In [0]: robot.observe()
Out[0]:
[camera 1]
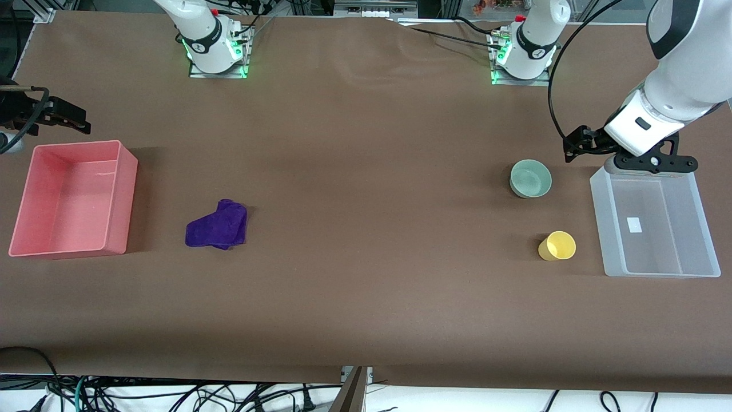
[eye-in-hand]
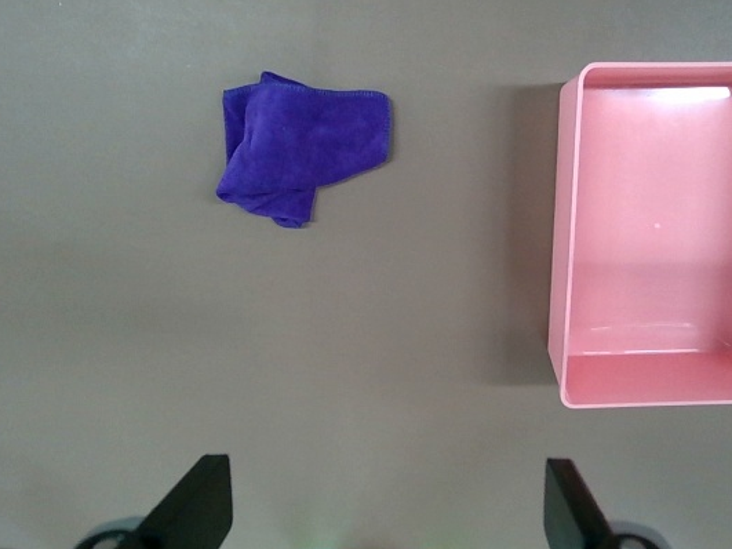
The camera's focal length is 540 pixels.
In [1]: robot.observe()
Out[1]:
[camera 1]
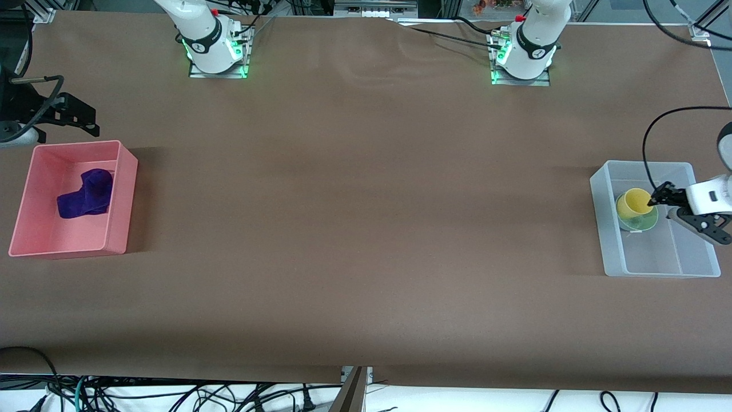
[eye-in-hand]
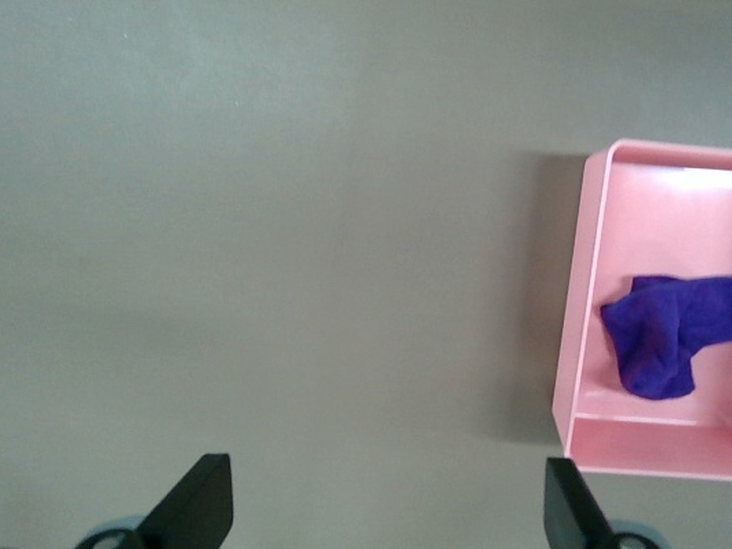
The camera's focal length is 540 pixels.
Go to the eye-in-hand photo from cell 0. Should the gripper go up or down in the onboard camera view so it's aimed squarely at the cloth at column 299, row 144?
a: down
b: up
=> b: up
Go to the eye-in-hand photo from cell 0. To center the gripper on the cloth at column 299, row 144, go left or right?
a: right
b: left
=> b: left
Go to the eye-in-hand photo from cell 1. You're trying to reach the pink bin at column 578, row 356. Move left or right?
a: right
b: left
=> a: right
